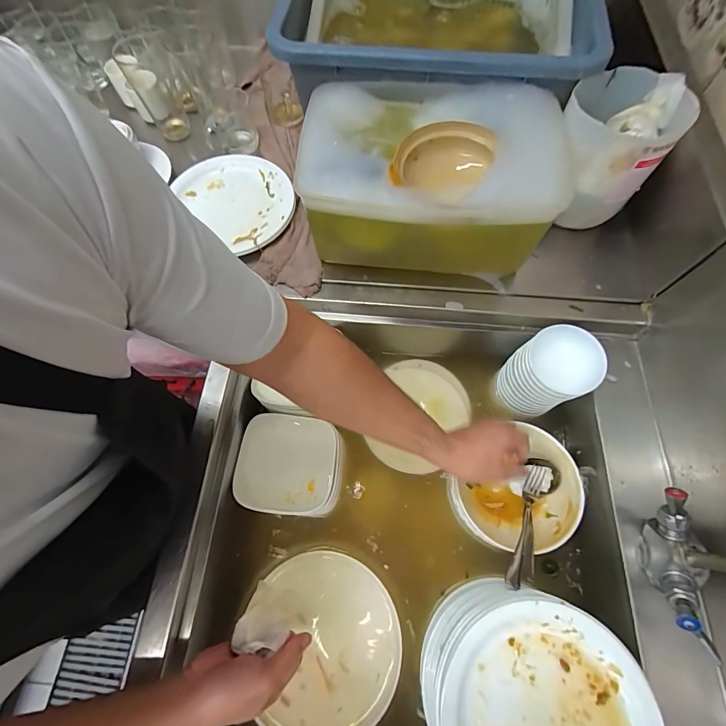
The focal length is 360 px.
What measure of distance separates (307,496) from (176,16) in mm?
892

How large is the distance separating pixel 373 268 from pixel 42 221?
47.9 cm

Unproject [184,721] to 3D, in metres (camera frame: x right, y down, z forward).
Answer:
(-0.165, 0.332, 0.338)

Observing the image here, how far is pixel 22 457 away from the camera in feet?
0.60

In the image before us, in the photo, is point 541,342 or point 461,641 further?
point 541,342

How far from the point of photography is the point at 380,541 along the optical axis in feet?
1.91

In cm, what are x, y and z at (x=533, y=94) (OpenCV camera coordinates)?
(24.2, -38.1, 51.8)

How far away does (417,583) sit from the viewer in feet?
1.85

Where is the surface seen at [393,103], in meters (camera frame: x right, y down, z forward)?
(0.048, -0.417, 0.585)

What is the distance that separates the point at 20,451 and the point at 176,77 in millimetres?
834

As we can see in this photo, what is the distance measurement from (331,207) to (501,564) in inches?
22.85

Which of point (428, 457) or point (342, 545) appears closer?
point (428, 457)

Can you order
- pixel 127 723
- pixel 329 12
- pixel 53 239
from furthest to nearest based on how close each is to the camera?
pixel 329 12 > pixel 127 723 > pixel 53 239

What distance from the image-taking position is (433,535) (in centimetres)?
57.8

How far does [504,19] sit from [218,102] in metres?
0.57

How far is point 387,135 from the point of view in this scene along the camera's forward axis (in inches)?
21.55

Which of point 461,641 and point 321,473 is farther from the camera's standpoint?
point 321,473

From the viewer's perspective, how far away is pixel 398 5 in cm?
69.5

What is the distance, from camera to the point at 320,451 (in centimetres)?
60.6

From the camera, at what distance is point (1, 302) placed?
157 millimetres

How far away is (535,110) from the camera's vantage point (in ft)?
1.72

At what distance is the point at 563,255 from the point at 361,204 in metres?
0.39

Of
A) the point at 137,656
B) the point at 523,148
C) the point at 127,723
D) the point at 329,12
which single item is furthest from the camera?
the point at 329,12
